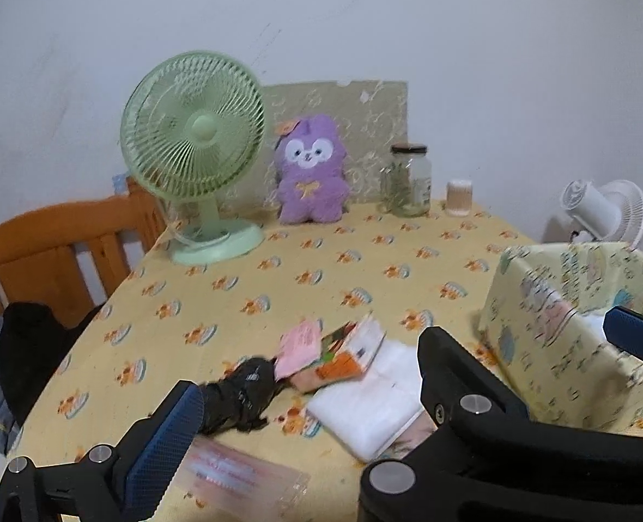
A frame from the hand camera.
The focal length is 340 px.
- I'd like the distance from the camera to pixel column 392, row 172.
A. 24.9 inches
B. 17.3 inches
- A
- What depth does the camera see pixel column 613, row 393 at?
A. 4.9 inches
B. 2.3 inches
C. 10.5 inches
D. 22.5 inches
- A
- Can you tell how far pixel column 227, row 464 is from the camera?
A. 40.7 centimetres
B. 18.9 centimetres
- B
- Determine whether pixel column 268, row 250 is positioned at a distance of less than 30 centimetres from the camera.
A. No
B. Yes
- A
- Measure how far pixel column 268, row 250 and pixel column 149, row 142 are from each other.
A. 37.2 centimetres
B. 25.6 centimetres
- B
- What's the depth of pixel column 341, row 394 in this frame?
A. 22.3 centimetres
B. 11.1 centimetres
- A
